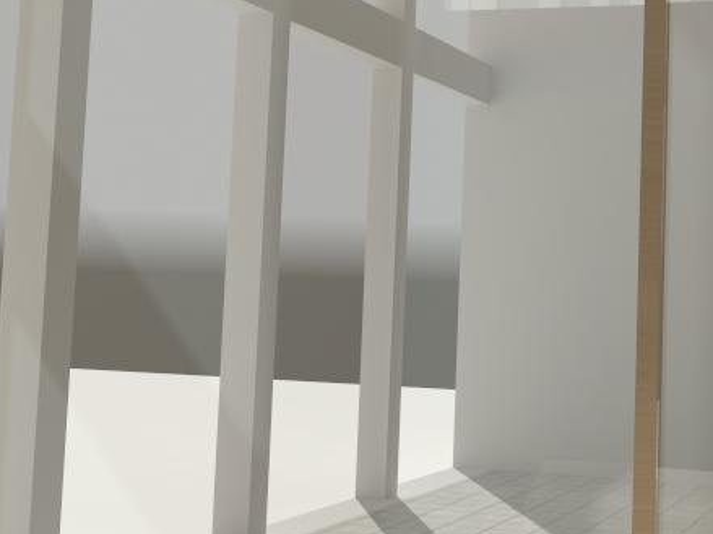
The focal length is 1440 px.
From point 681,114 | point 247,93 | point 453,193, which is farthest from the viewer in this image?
point 247,93

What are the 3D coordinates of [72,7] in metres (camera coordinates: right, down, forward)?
(-0.73, -0.68, 3.78)

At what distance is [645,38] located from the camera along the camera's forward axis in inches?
124

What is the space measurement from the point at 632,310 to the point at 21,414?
1.60 m

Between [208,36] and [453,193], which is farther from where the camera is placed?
[208,36]

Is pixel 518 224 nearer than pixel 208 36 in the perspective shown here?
Yes

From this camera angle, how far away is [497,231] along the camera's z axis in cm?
331

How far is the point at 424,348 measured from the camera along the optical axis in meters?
3.37

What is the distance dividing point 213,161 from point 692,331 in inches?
49.7

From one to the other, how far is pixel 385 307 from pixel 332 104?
51 centimetres

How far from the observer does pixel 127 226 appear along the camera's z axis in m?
3.70

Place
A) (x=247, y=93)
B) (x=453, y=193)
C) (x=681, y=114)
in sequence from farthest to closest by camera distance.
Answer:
(x=247, y=93), (x=453, y=193), (x=681, y=114)

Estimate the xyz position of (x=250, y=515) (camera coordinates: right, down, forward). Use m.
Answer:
(-0.25, 0.59, 3.53)

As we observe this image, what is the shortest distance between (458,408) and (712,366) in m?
0.60

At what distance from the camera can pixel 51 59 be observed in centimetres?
380

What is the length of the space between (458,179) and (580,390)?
22.1 inches

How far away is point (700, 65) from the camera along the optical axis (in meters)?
3.10

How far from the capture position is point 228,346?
357 cm

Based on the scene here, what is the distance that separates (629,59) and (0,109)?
168cm

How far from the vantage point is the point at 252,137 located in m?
3.56

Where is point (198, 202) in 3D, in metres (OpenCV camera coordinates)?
(-0.39, -0.16, 3.62)

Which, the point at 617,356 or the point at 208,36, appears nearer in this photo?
the point at 617,356

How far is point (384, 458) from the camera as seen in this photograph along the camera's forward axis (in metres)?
3.40
